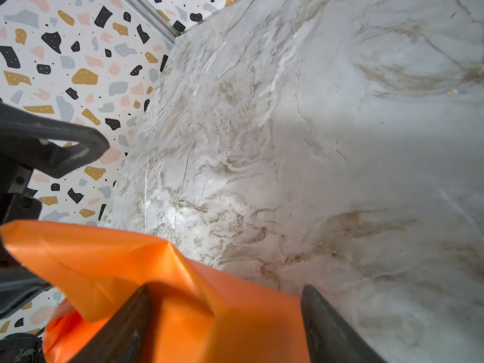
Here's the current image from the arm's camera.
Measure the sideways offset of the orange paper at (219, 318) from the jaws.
Left: 0.3 centimeters.
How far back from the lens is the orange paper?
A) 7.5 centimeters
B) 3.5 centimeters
A
